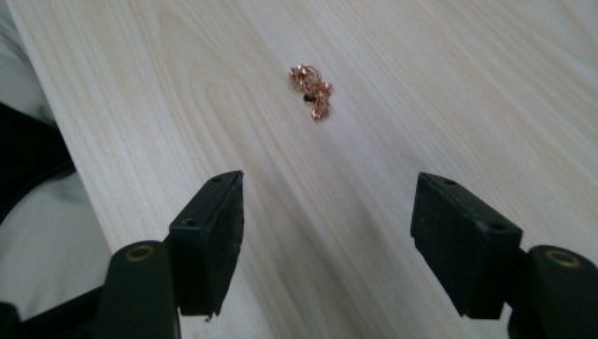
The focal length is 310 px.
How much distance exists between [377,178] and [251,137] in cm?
6.0

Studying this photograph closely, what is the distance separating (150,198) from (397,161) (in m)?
0.11

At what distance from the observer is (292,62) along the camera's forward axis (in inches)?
5.99

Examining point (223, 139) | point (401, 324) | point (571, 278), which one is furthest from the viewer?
point (223, 139)

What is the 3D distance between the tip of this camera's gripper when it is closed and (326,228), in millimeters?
27

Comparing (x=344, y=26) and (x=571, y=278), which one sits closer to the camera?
(x=571, y=278)

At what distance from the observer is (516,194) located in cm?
13.3

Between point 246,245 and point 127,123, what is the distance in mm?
82

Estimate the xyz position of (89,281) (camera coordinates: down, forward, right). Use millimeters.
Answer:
(73, 198, -136)

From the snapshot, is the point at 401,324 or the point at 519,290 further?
the point at 401,324

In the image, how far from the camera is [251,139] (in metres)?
0.14

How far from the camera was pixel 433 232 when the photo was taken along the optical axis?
0.09 meters

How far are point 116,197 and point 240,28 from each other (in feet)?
0.33

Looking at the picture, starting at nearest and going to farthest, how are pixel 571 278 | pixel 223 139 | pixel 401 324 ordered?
pixel 571 278 < pixel 401 324 < pixel 223 139

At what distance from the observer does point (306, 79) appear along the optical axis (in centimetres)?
14.9

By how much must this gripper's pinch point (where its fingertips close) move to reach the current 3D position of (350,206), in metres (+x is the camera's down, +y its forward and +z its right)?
(0.010, 0.021, 0.014)

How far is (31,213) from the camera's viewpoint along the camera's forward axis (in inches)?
8.67

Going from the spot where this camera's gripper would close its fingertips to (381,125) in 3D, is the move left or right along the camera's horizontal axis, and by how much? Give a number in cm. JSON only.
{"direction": "right", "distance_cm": 3.0}

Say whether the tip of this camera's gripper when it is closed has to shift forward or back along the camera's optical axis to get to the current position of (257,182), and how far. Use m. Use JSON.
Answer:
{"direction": "forward", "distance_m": 0.025}

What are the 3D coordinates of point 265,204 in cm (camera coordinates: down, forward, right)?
(1.5, 13.5, -1.4)

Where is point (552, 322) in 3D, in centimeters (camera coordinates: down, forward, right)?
(2.5, 5.0, 4.2)

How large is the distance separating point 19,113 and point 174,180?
0.714ft

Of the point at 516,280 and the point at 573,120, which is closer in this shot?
the point at 516,280

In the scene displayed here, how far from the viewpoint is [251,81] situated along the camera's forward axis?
150 millimetres

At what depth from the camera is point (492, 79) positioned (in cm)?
14.7

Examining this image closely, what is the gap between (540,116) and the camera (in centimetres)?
14.2

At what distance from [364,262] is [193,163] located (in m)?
0.09
